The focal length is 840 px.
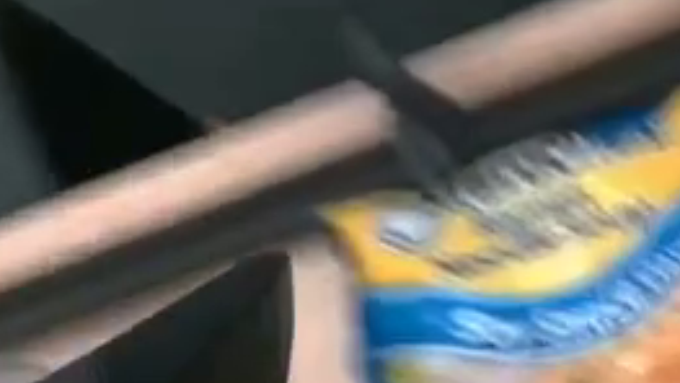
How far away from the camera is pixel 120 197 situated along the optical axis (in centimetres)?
29.6

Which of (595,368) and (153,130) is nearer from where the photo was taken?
(595,368)

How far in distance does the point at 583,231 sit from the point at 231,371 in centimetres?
18.1

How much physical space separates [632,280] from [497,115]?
64 mm

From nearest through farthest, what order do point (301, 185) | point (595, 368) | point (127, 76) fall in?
point (595, 368), point (301, 185), point (127, 76)

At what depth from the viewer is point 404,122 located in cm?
26.6

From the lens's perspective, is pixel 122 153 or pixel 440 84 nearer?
pixel 440 84

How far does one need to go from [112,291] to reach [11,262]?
3.4 cm

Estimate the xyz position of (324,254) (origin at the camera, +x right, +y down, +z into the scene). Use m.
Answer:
(-0.005, 0.022, 0.297)

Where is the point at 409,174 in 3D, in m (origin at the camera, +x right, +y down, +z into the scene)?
(0.023, -0.005, 0.269)

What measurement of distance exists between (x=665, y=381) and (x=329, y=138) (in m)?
0.130

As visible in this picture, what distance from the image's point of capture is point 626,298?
238 millimetres

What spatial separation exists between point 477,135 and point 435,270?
44 millimetres

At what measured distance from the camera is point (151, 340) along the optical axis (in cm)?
8.1

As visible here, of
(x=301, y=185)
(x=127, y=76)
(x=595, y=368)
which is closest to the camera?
(x=595, y=368)

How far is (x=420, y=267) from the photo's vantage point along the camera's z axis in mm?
256

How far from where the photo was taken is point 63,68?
359mm

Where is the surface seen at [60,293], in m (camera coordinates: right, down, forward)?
(-0.093, 0.034, 0.295)

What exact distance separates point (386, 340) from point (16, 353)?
130 mm

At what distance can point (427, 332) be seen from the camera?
253mm

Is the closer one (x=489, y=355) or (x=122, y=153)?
(x=489, y=355)

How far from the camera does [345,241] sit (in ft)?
0.887

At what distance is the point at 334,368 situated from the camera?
287 millimetres
